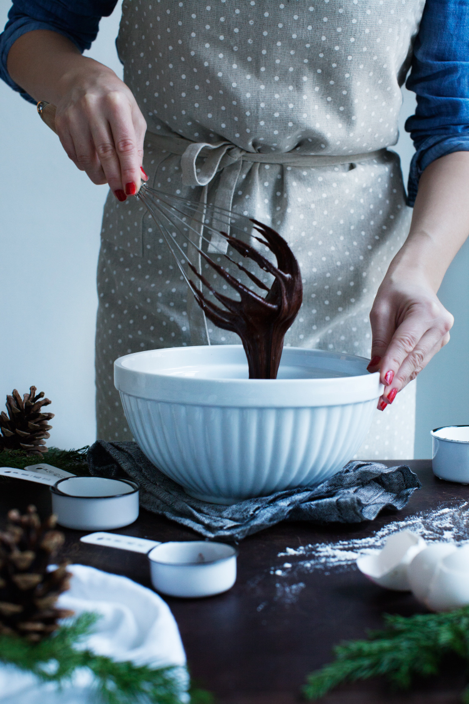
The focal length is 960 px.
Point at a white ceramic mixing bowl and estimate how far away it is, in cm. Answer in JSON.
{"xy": [244, 417], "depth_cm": 93.9}
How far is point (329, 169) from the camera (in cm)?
133.9
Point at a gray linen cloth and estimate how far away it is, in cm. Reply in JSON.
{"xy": [262, 510], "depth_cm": 95.8}
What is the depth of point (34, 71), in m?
1.287
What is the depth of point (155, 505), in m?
0.993
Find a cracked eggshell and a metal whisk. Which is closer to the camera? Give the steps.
Cracked eggshell: pixel (392, 561), depth ≈ 85.0 cm
Metal whisk: pixel (250, 303), depth ≈ 105.7 cm
Compare the depths: 85.0 < 105.7
Closer: cracked eggshell
